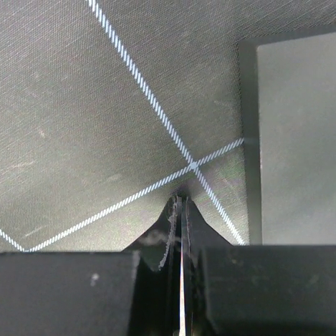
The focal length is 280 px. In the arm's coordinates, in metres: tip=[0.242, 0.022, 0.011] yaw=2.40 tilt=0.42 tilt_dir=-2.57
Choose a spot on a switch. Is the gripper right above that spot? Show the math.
Switch: pixel (331, 144)
Spot straight below the gripper: (180, 203)
Error right in the image ≈ 0.060 m
Error up in the image ≈ 0.043 m
Image right, in the arm's axes = (cos(yaw), sin(yaw)) = (cos(2.40), sin(2.40)) = (-0.737, 0.675)
Image up, in the arm's axes = (-sin(yaw), cos(yaw)) = (-0.675, -0.737)
Move = error right · image right + error up · image up = 0.060 · (-0.737, 0.675) + 0.043 · (-0.675, -0.737) = (-0.073, 0.009) m
Target = tip + move = (0.242, 0.022) + (-0.073, 0.009) = (0.169, 0.031) m
Distance to move = √((-0.073)² + 0.009²) = 0.074 m
Lined up (within 0.02 m)? 0.074 ≥ 0.02, so no
